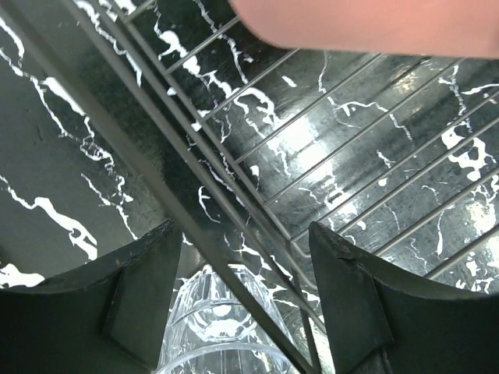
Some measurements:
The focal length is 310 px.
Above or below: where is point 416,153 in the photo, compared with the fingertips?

Point 416,153 appears above the fingertips in the photo.

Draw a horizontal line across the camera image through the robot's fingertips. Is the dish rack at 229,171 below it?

No.

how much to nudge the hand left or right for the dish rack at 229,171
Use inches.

Relative to the jaws, the side-to-side position of the dish rack at 229,171 is 0.5 inches to the left.

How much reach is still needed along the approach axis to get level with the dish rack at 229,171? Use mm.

Projected onto the approach axis, the distance from the fingertips to the dish rack at 229,171 comes to 56 millimetres.

